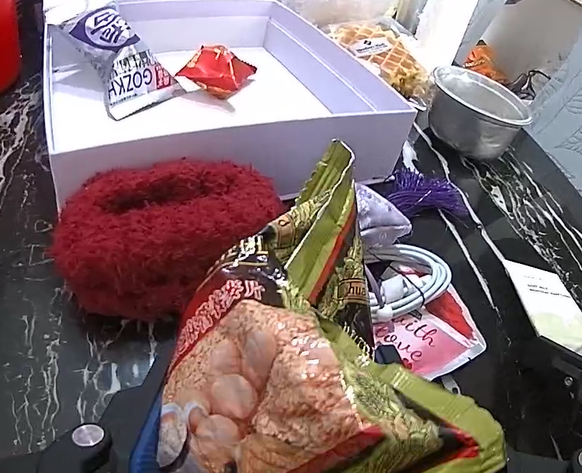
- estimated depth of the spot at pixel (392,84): 14 inches
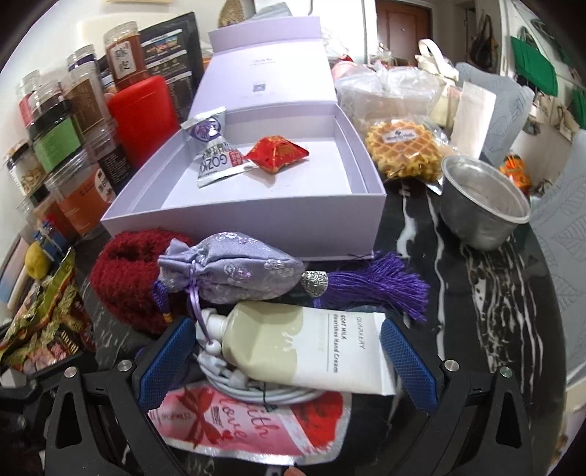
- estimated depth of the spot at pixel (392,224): 7 inches
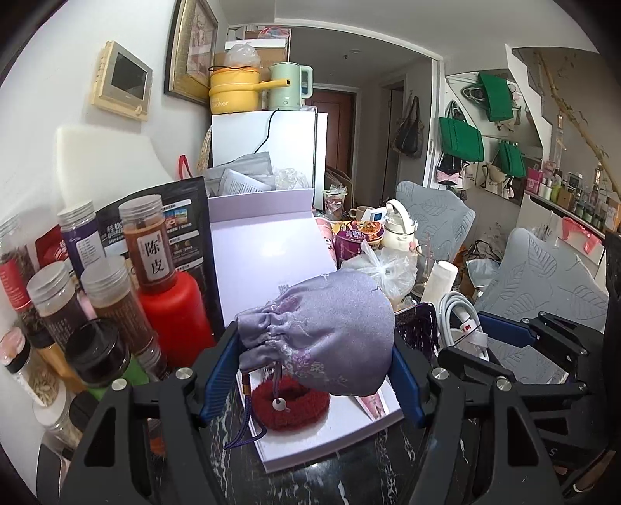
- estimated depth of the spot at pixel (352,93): 120 inches
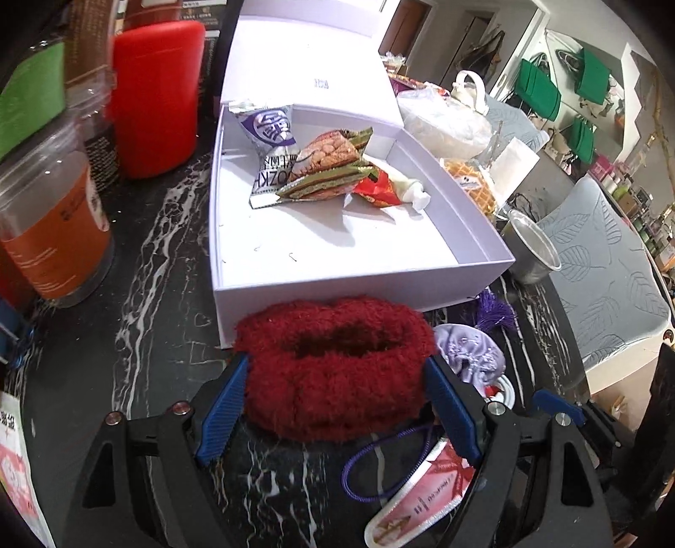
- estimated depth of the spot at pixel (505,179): 12 inches
